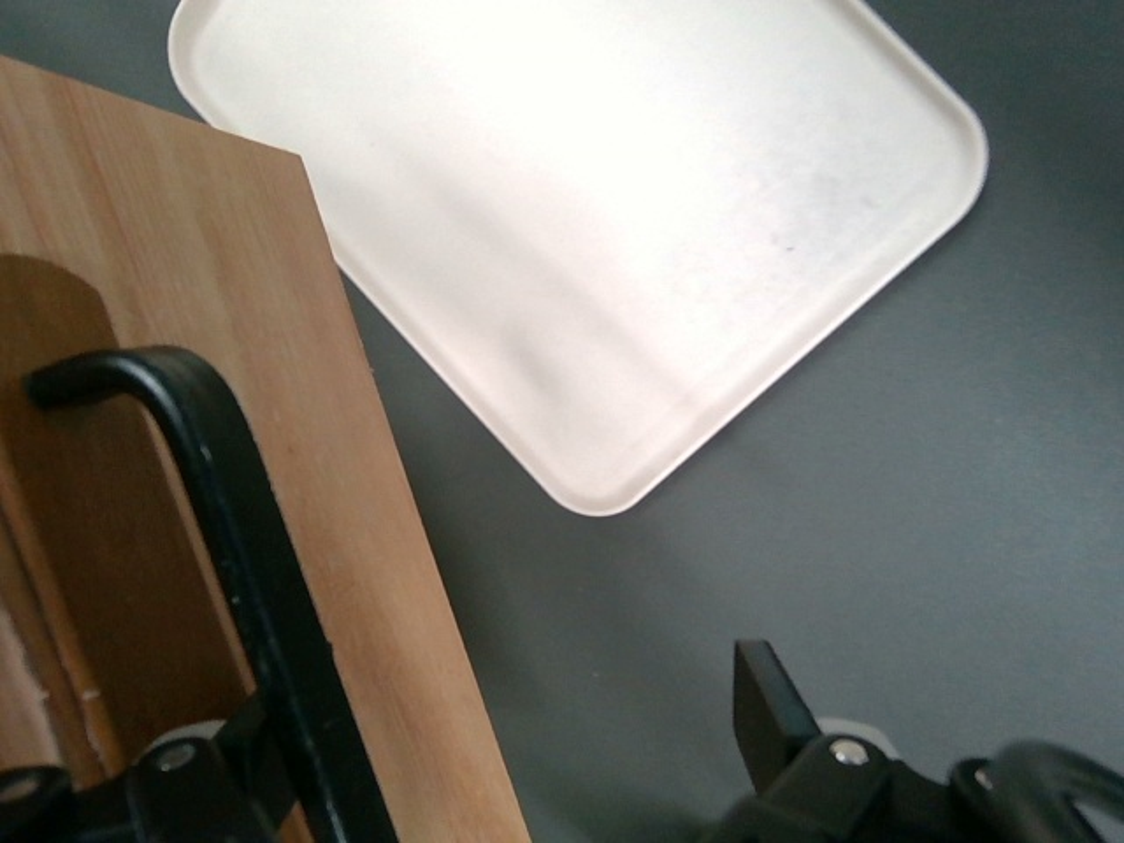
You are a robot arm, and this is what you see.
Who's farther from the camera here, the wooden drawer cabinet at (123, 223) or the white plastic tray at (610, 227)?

The white plastic tray

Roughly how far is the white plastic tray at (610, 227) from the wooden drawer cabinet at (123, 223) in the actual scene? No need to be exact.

Around 9 inches

